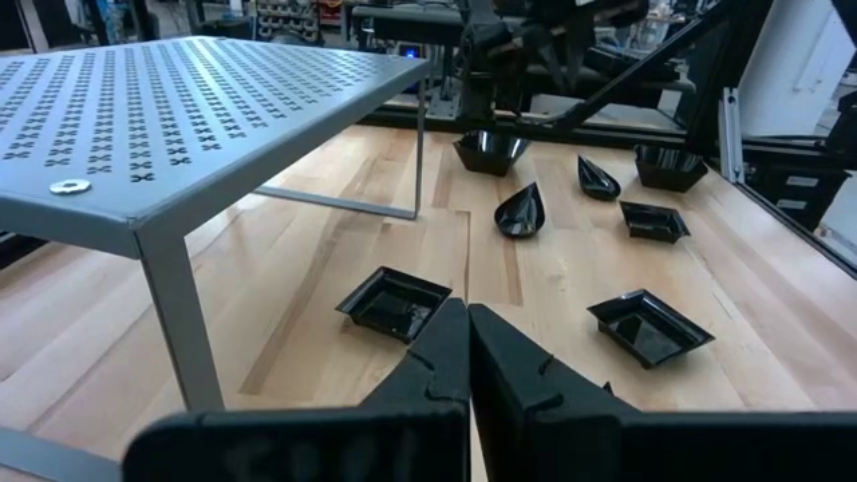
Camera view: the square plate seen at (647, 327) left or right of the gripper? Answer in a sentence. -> To center on the square plate seen at (647, 327), the arm must translate right.
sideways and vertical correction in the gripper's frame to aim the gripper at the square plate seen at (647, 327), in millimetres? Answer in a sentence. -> Move the gripper 149 millimetres to the right and 111 millimetres down.
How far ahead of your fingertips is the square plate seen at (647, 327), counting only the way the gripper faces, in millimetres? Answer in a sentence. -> Moving straight along its axis, the tool tip reaches the level of the square plate seen at (647, 327) after 184 millimetres.
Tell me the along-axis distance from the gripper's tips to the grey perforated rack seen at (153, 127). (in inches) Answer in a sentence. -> The forward offset of the grey perforated rack seen at (153, 127) from the gripper's fingertips along the tool axis is 3.6 inches.
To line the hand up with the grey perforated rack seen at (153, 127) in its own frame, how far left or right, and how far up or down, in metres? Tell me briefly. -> It's 0.129 metres to the left and 0.040 metres up.
